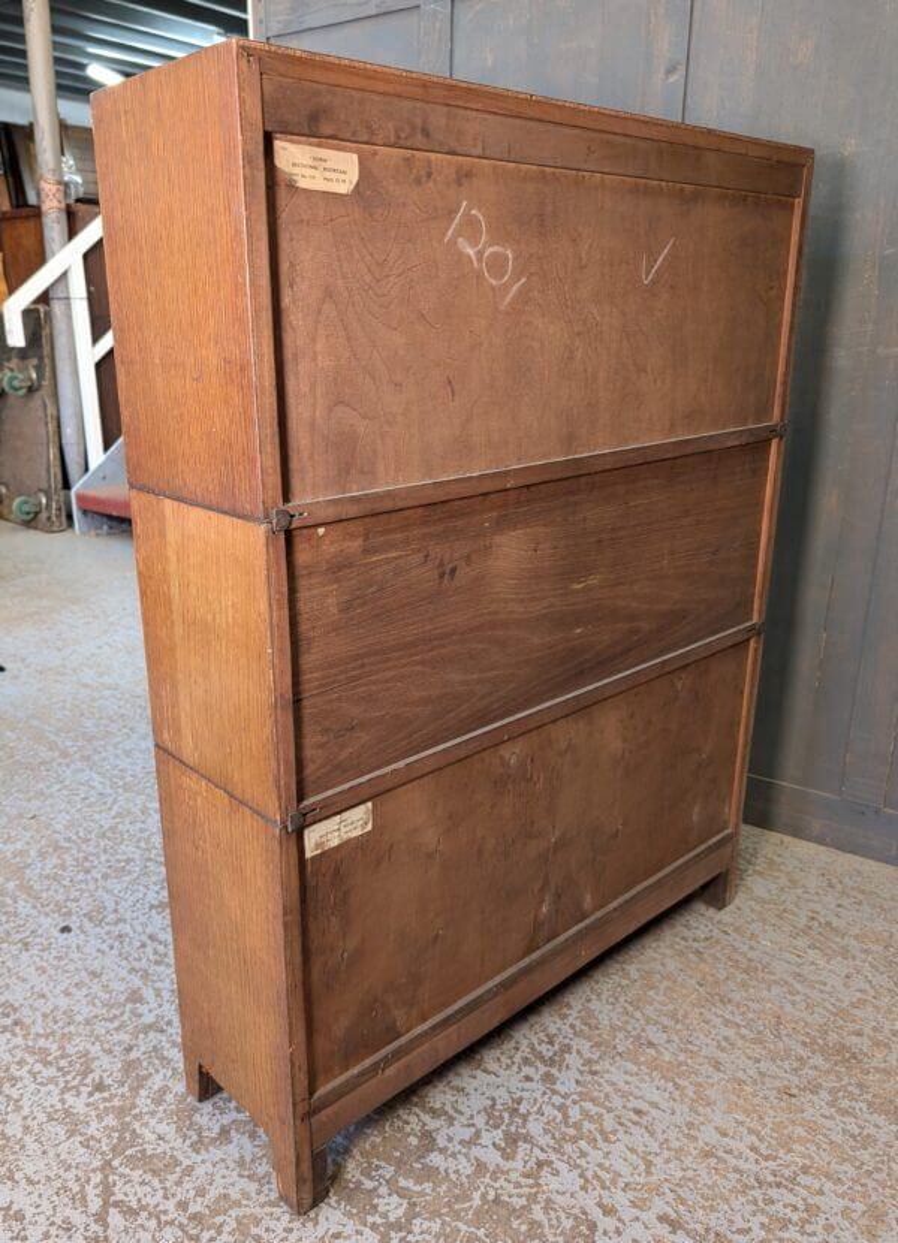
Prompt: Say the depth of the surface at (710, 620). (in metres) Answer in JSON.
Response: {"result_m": 2.235}

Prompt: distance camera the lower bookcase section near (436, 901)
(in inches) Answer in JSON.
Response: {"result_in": 74.7}

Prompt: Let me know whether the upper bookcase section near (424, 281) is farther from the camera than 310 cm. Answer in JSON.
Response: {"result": false}

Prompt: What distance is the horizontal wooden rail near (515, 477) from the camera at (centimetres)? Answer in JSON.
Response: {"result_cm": 180.3}

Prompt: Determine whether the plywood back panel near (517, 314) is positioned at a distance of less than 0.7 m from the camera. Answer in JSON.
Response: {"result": false}

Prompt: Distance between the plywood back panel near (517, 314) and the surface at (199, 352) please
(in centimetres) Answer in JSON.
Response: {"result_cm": 40.5}

